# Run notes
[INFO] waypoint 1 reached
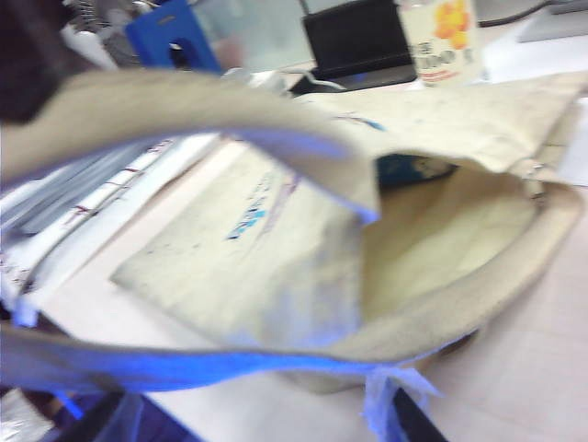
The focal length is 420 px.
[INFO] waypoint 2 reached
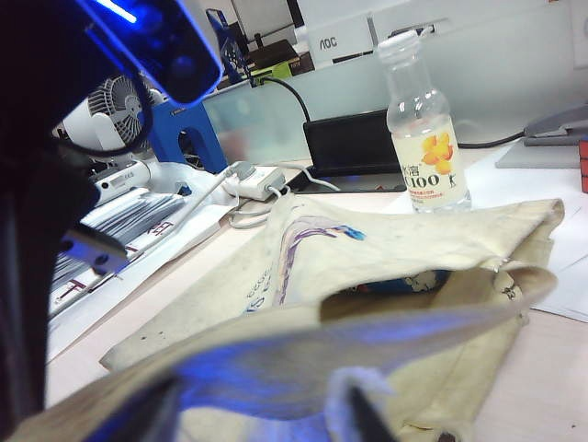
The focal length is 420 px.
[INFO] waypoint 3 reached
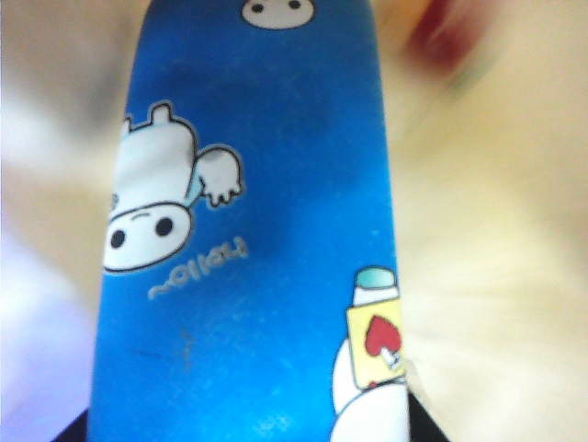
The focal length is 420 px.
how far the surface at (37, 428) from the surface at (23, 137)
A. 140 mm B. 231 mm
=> A.
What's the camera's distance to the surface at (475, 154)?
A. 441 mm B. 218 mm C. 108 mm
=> B.
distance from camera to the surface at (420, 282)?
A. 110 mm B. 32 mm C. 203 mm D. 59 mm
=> C.
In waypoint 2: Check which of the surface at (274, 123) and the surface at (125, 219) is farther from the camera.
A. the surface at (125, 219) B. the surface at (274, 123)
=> B.
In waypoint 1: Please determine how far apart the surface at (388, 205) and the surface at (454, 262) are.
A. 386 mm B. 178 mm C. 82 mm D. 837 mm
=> C.
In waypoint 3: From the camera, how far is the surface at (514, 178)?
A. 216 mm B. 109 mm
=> A.
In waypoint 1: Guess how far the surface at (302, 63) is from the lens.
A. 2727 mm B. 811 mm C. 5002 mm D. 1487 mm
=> B.
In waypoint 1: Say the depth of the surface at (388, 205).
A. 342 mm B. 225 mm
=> A.
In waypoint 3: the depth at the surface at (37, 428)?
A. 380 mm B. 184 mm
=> B.
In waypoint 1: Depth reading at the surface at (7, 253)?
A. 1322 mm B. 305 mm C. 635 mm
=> C.
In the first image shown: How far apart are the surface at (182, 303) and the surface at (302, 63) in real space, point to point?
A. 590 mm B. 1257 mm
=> A.
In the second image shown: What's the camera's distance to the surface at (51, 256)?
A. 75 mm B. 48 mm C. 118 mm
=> C.
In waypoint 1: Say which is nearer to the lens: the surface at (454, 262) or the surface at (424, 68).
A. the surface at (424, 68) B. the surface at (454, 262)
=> B.
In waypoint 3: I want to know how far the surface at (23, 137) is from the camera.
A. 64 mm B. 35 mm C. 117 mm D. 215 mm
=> D.
